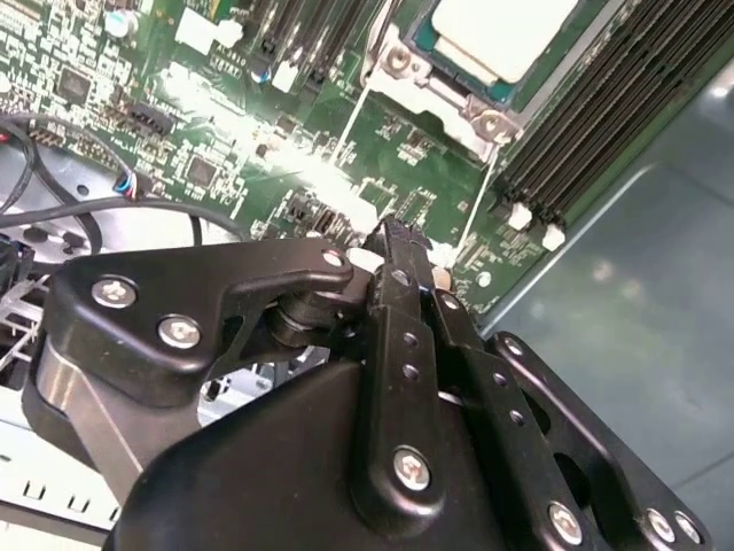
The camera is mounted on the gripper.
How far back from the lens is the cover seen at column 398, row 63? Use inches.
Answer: ~6.9 inches
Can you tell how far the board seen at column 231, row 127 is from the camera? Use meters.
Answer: ~0.195 meters
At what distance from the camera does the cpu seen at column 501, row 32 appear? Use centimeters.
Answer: ~16.7 centimeters
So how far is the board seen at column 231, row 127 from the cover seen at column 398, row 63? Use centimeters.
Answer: ~7.5 centimeters
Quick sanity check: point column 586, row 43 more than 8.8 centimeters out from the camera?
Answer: yes
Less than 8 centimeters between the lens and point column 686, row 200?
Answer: no
